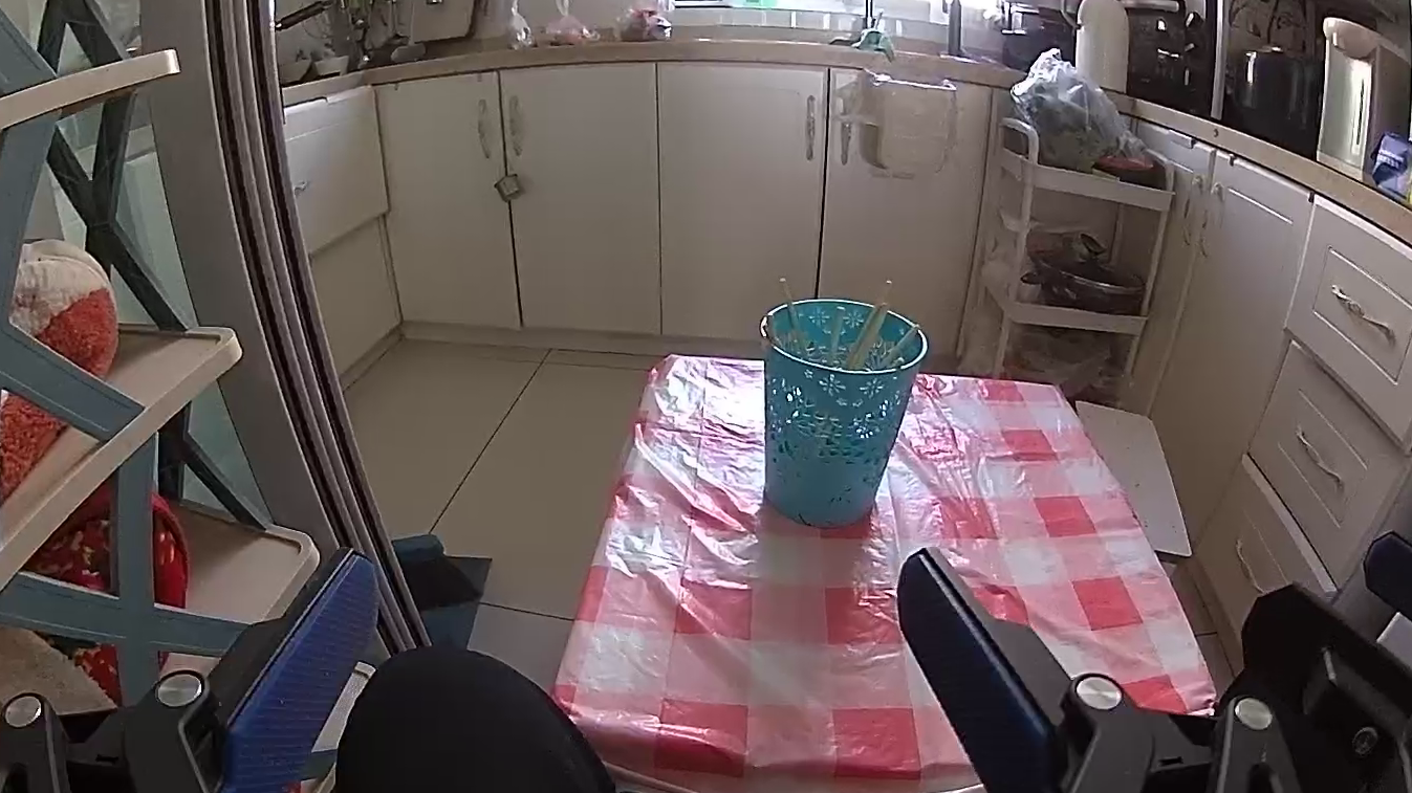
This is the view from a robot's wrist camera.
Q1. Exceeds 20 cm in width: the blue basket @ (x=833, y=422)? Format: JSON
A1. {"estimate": false}

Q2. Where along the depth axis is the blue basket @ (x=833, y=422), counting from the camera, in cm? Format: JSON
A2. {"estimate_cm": 46.2}

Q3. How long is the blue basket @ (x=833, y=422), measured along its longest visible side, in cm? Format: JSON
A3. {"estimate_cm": 19.2}

